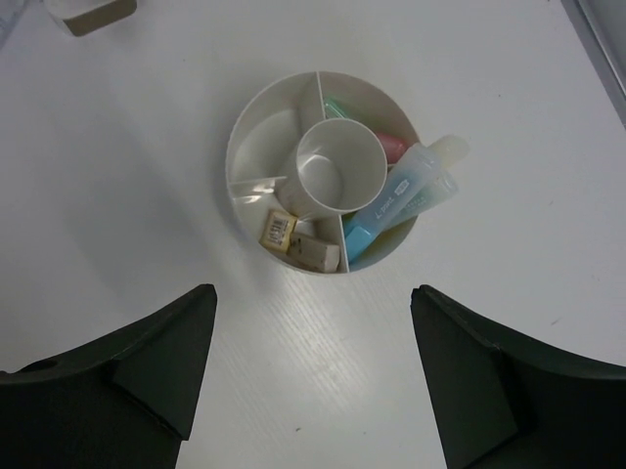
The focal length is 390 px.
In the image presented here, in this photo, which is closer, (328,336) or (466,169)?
(328,336)

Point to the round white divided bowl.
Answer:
[245,126]

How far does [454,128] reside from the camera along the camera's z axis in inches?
15.87

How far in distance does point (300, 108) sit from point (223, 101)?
81 mm

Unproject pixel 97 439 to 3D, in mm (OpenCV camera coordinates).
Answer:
(-41, 37, 69)

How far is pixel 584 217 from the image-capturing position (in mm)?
440

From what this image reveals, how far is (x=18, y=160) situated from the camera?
307 millimetres

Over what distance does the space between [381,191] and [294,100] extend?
0.113 meters

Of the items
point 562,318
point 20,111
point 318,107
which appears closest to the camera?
point 318,107

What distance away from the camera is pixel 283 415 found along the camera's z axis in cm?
35.1

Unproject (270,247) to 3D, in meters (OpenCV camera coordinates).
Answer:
(-0.041, 0.007, 0.318)

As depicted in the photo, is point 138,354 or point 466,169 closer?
point 138,354

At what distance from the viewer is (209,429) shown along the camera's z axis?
1.100ft

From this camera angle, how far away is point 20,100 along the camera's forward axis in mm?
309

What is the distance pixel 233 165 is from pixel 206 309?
17.2 centimetres

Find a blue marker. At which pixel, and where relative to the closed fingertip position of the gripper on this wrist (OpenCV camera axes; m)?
(393,207), offset (0.054, -0.043, 0.118)

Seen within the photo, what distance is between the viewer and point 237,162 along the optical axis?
0.308 m

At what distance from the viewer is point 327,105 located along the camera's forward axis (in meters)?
0.301

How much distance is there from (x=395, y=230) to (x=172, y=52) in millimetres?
251
